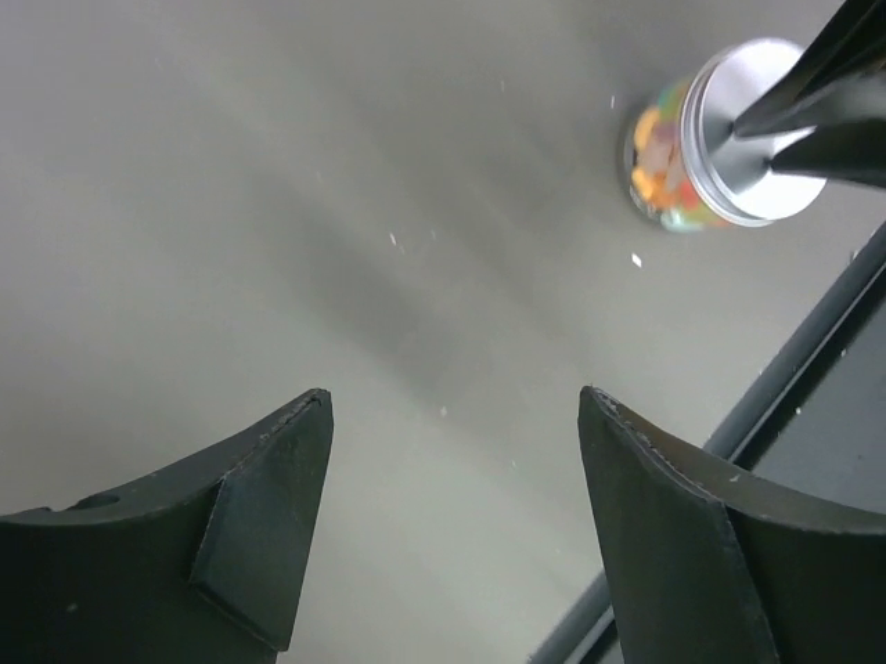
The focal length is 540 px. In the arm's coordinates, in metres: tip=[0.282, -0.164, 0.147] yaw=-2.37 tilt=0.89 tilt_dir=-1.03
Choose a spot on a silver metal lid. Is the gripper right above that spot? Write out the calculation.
Silver metal lid: pixel (734, 179)
Spot straight below the gripper: (386, 367)
Gap right in the picture ≈ 0.151 m
Gap up in the picture ≈ 0.088 m
Picture right, in the arm's axes = (cos(yaw), sin(yaw)) = (cos(-2.37), sin(-2.37)) = (-0.717, -0.697)
Picture up, in the arm's axes = (-sin(yaw), cos(yaw)) = (0.697, -0.717)
Move = gap right * picture right + gap up * picture up = 0.151 * (-0.717, -0.697) + 0.088 * (0.697, -0.717) = (-0.047, -0.168) m
Goal = tip + move = (0.282, -0.164) + (-0.047, -0.168) = (0.235, -0.332) m
Distance to move = sqrt((-0.047)^2 + (-0.168)^2) = 0.174 m
Lined up (within 0.02 m)? 0.174 >= 0.02, so no
